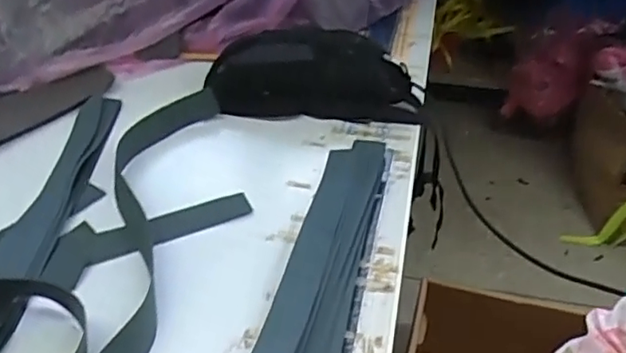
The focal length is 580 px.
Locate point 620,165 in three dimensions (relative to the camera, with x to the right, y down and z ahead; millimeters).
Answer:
(813, -29, 1519)

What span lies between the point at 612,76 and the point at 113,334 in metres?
1.40

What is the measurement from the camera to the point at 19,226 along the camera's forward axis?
614mm

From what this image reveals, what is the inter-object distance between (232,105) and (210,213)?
180 mm

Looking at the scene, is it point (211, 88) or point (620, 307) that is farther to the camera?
point (211, 88)

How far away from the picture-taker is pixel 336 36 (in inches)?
32.06

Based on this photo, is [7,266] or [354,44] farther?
[354,44]

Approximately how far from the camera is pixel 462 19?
2242 mm

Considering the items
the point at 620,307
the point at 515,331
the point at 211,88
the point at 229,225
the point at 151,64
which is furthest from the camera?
the point at 515,331

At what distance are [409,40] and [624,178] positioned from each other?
0.88 metres

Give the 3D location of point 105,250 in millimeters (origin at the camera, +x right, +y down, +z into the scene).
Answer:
(-215, 76, 607)

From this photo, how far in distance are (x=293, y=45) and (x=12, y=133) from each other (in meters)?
0.38

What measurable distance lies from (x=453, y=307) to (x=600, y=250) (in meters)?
0.63

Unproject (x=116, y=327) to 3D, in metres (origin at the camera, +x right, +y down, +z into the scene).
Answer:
(-0.176, 0.135, 0.525)

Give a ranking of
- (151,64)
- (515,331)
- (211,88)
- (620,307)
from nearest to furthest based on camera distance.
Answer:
(620,307) < (211,88) < (151,64) < (515,331)

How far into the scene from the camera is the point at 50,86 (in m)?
0.82

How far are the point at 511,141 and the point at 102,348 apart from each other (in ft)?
5.30

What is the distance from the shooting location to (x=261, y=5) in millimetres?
861

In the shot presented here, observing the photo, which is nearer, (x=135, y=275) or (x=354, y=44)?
(x=135, y=275)

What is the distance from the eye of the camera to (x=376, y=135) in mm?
755

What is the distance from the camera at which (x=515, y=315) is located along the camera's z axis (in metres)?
1.15

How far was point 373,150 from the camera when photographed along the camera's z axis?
0.71m

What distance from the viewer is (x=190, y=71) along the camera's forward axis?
0.88m
